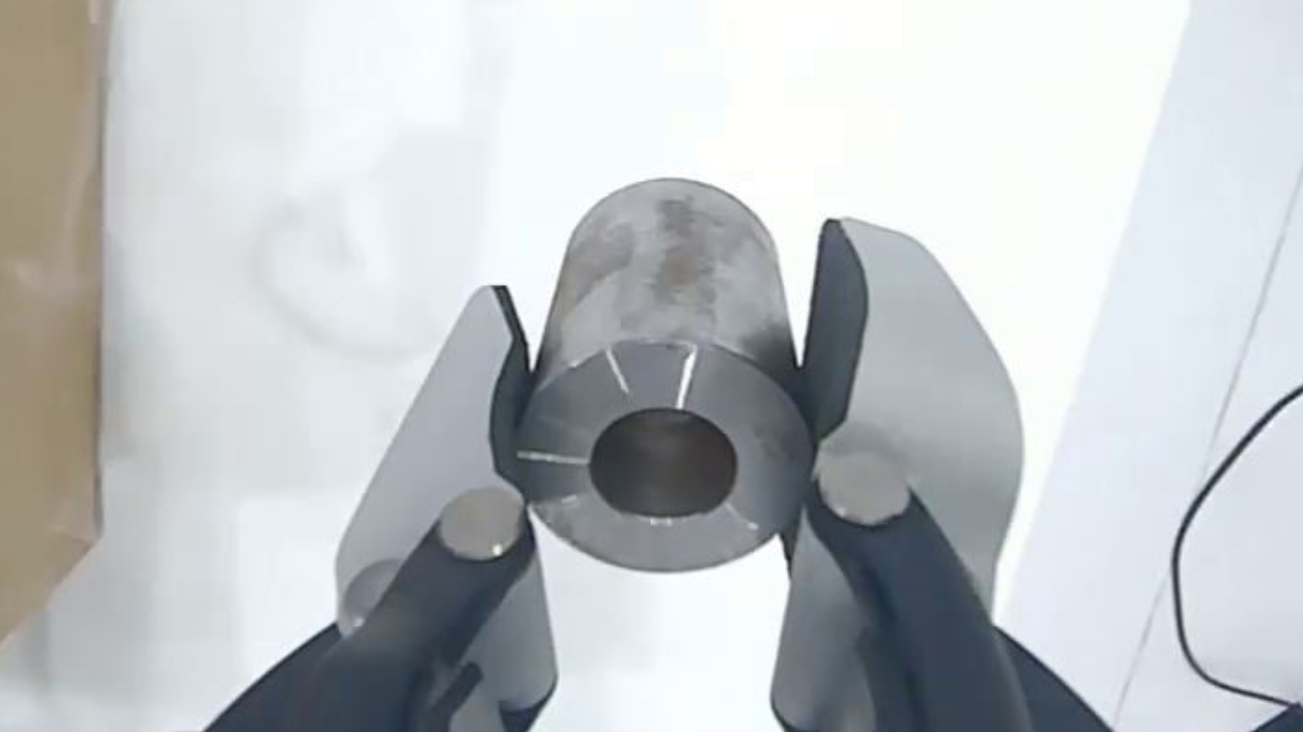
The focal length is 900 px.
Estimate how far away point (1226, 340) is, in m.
1.027
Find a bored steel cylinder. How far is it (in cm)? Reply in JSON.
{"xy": [662, 436], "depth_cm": 11.0}
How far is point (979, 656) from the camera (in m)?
0.073
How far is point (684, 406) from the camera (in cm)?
10.4
